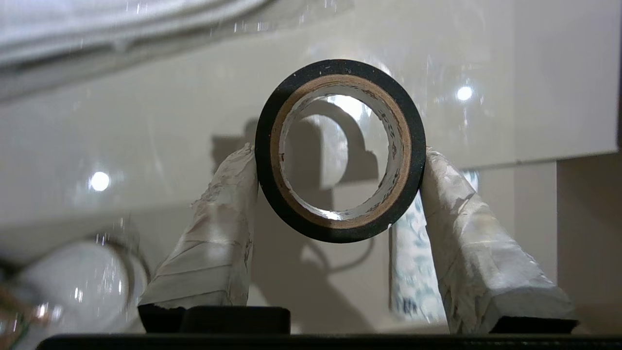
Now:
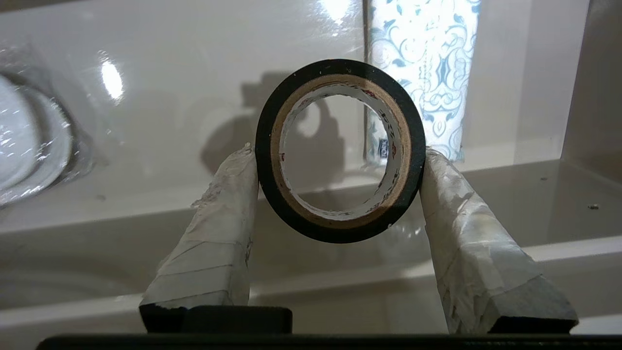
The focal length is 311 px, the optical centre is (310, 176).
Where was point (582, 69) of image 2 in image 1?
[558, 236]
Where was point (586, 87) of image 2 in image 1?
[563, 251]
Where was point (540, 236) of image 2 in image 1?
out of view
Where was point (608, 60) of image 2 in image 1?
[575, 236]
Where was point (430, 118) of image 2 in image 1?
hidden
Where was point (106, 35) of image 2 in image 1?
[186, 205]
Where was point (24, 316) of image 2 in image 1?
out of view
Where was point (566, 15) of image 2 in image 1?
[539, 199]
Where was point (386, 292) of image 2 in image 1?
out of view
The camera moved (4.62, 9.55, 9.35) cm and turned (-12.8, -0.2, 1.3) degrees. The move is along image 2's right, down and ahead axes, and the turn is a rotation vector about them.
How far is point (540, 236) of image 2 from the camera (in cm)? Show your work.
In image 1: out of view, so can't triangulate
Depth ~ 26.5 cm
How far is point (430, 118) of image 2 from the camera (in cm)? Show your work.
In image 1: hidden, so can't triangulate
Depth ~ 30.8 cm
